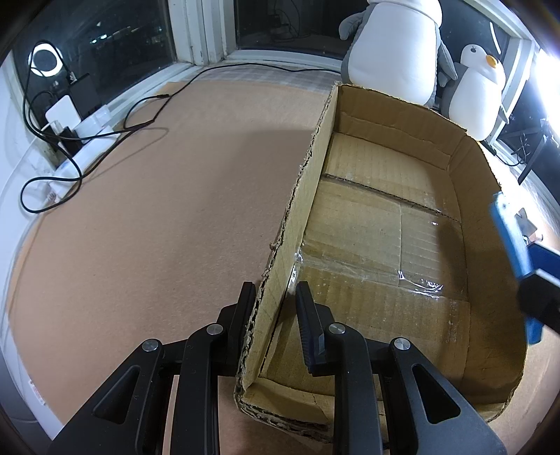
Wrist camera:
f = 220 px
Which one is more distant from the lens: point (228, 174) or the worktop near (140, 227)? point (228, 174)
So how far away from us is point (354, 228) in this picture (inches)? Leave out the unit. 6.1
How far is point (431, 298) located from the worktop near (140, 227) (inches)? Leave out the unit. 9.5
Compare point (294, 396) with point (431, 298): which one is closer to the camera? point (294, 396)
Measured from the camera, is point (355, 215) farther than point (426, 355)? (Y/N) Y
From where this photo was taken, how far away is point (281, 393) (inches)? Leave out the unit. 3.6
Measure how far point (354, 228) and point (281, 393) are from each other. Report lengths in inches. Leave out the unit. 4.9
